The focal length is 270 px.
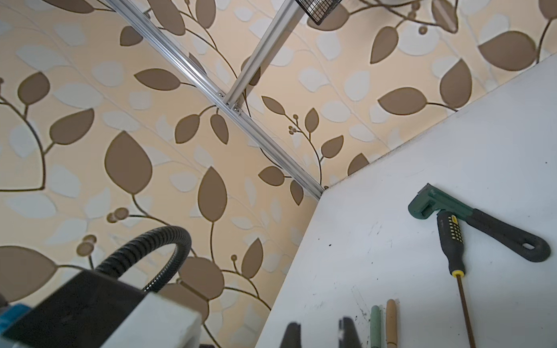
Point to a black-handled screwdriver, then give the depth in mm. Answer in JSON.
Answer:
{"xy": [452, 243], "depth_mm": 319}

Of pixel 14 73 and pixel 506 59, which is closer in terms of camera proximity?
pixel 506 59

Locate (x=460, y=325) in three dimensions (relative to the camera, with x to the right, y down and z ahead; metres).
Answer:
(0.204, 0.159, 0.268)

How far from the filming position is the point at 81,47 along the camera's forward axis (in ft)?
2.497

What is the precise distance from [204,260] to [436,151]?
1.962 ft

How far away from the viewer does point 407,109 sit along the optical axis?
0.635m

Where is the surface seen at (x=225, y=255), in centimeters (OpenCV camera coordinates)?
(-13.4, 20.4, 73.7)

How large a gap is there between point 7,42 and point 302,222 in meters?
0.809

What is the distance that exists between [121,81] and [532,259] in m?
0.909

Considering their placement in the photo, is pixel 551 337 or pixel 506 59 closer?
pixel 551 337

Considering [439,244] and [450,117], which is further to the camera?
[450,117]

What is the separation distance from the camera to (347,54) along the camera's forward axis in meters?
0.627

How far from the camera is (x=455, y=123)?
52.6cm

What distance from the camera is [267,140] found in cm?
92.0

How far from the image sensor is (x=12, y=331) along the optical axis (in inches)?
3.30

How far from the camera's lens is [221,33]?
2.513ft

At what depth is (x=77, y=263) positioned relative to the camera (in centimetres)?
59.0

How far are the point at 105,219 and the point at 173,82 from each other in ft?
1.362
